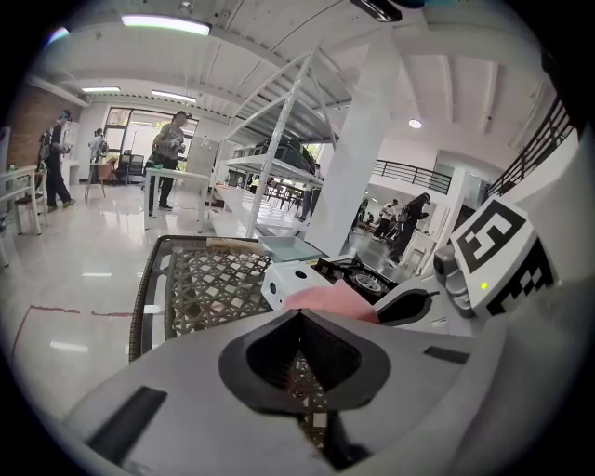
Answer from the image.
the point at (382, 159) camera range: 5.07 m
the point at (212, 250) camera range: 0.39 m
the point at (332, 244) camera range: 1.00 m
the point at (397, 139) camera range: 4.43 m
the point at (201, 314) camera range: 0.19 m
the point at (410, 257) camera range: 2.43 m
